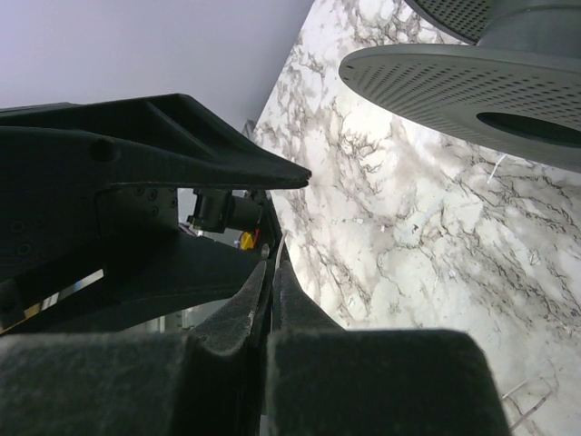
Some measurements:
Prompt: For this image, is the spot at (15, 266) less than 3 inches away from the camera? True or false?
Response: false

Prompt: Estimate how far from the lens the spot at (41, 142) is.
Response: 11.2 centimetres

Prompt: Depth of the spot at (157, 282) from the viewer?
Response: 16.4 centimetres

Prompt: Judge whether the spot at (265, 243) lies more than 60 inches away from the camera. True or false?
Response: false

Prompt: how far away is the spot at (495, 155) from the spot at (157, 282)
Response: 27.7 centimetres

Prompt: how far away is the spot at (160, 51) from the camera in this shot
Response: 71.1 centimetres

